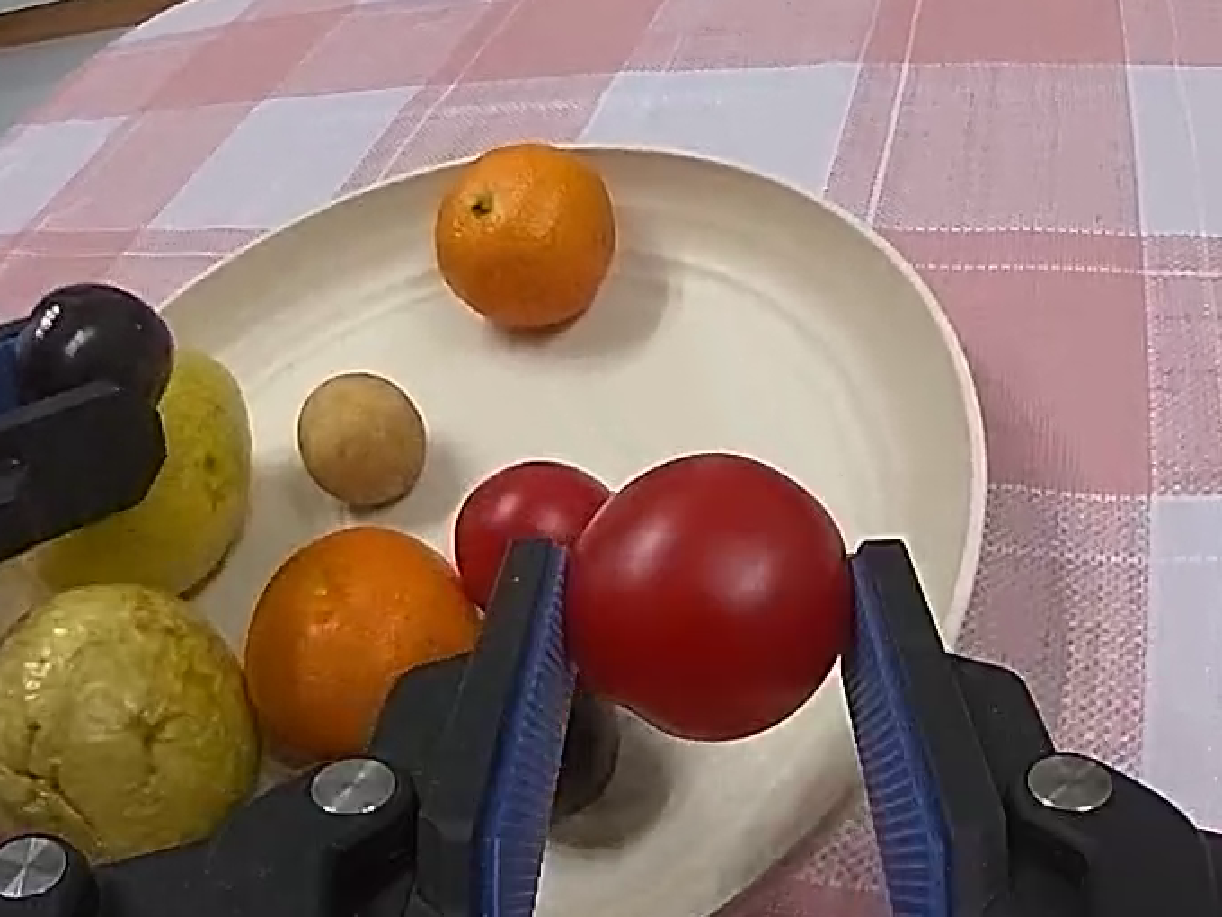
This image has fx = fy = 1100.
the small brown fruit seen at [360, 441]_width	2.7 cm
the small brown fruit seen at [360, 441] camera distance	20.1 cm
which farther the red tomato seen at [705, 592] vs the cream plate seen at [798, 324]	the cream plate
